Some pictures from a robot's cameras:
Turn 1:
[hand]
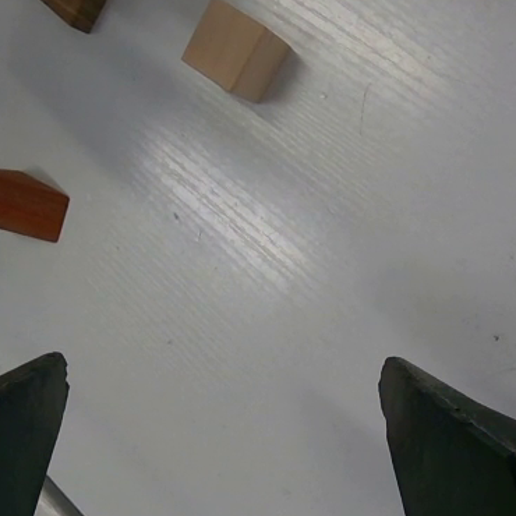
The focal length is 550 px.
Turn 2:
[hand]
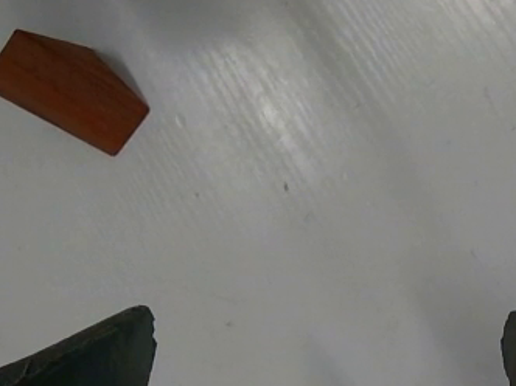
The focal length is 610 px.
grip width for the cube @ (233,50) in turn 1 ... 40 millimeters
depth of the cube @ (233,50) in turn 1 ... 228 millimeters
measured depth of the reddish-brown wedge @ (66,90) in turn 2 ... 251 millimeters
